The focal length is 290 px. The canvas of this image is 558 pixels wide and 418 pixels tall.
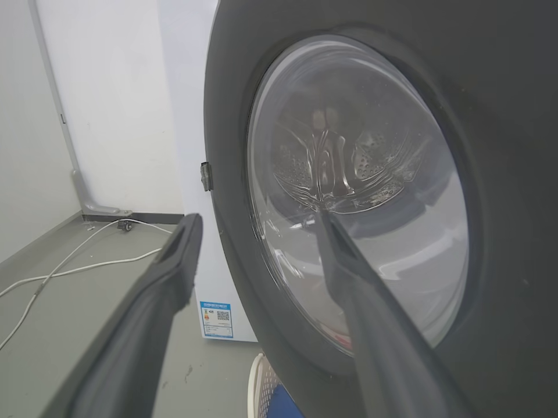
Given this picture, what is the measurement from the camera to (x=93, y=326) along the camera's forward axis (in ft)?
2.442

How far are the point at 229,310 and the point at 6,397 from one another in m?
0.517

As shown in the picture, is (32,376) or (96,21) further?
(96,21)

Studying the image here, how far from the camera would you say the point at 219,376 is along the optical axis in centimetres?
63.0

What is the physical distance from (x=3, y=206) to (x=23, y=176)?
12.0cm

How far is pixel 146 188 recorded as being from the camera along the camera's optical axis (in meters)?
1.180

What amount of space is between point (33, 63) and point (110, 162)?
416 millimetres

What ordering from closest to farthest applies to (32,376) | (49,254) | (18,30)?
(32,376) → (18,30) → (49,254)

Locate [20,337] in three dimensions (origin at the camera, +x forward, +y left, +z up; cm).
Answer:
(71.5, 68.4, -34.2)

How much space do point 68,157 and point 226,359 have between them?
1020 mm

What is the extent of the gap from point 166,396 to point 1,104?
3.229 ft

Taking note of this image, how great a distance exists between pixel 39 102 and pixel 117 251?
23.76 inches

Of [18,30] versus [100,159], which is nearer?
[18,30]

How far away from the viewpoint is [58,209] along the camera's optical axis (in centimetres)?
107.9

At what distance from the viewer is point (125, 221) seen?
1.207 meters

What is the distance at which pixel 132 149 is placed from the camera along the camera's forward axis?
1.105 m

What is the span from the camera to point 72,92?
3.331 feet

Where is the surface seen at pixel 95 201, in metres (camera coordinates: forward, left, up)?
(1.222, 0.808, 0.032)

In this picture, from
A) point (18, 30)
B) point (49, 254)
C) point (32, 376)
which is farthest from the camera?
point (49, 254)

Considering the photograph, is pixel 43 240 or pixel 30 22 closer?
pixel 30 22

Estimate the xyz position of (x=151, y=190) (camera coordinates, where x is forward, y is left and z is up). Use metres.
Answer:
(1.183, 0.536, 0.077)

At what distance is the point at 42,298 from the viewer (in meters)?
0.846

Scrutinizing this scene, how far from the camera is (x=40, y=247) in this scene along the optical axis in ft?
3.512
